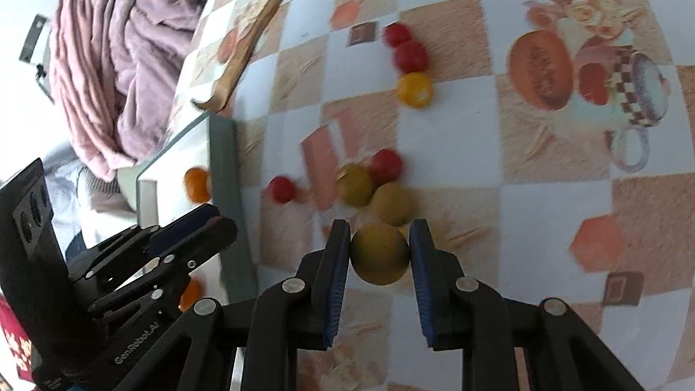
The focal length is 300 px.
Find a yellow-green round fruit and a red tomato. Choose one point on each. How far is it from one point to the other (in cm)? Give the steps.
Yellow-green round fruit: at (379, 253), depth ≈ 11.2 cm
Red tomato: at (386, 164), depth ≈ 17.1 cm
Difference in the image plane ≈ 3.3 cm
Depth difference = 17.1 − 11.2 = 5.9 cm
Distance = √(difference in the image plane² + depth difference²) = √(3.3² + 5.9²) = 6.8 cm
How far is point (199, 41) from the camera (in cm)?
36.5
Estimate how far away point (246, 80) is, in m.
0.284
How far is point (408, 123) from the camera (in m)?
0.186
